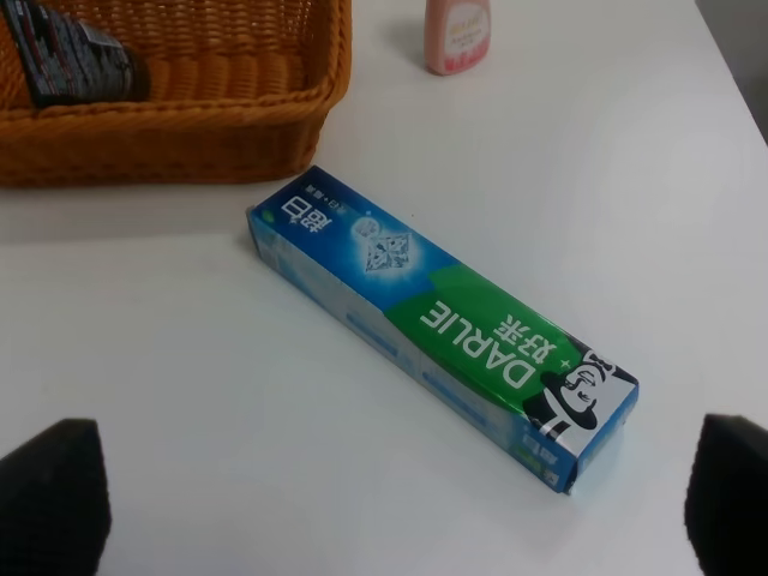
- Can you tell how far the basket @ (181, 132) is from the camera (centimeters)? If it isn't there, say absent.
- 44.3 cm
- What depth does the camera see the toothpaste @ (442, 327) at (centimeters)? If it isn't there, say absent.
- 38.4 cm
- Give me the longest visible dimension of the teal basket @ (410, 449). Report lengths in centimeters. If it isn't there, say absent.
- absent
